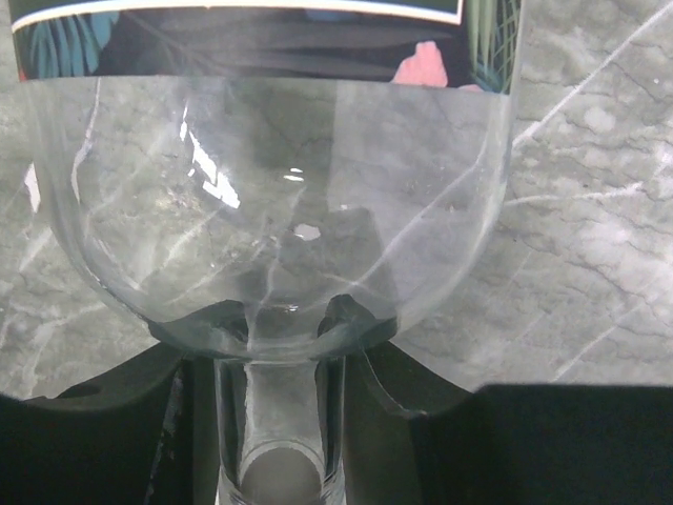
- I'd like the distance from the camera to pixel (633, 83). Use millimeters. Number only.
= 146
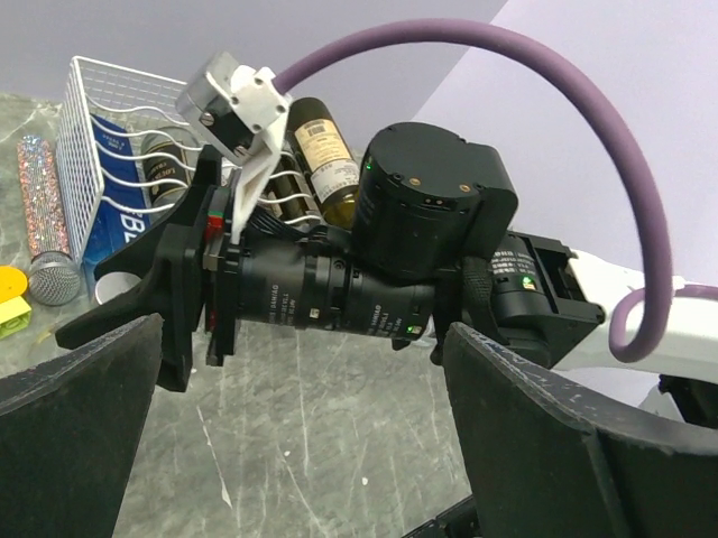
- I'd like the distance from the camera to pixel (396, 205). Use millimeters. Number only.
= 212
